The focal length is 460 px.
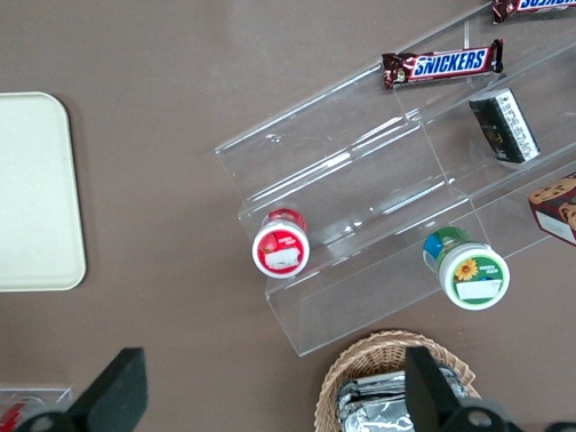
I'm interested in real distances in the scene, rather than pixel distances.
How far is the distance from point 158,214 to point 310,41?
0.949ft

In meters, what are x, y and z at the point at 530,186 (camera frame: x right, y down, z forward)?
(0.289, -0.035, 0.528)

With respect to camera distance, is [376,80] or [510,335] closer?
[376,80]

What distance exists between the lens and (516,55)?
1.721ft

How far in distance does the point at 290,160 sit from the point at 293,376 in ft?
0.98

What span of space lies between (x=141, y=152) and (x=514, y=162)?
43.5 cm

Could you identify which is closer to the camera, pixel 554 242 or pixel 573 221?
pixel 573 221

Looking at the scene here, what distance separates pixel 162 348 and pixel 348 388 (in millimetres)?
254

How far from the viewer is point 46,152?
1.913ft

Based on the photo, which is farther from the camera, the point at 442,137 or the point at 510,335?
the point at 510,335

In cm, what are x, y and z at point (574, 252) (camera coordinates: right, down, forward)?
(36.8, 4.6, 57.2)

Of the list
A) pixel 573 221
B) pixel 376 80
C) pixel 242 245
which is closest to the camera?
pixel 573 221

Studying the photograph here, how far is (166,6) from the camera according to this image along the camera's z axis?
1.755 ft

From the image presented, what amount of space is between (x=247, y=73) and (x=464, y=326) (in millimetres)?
435

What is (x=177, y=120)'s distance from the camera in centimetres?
56.4

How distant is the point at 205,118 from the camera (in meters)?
0.56

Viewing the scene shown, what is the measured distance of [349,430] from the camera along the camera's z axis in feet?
1.79

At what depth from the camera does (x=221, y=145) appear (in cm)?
56.6

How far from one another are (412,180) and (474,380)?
0.957ft

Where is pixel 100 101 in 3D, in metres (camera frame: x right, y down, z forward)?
(-0.231, -0.142, 0.565)

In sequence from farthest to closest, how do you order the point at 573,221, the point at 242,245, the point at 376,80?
the point at 242,245
the point at 376,80
the point at 573,221

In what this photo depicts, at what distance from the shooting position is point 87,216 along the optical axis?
0.60 meters

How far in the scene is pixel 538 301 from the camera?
0.59 metres
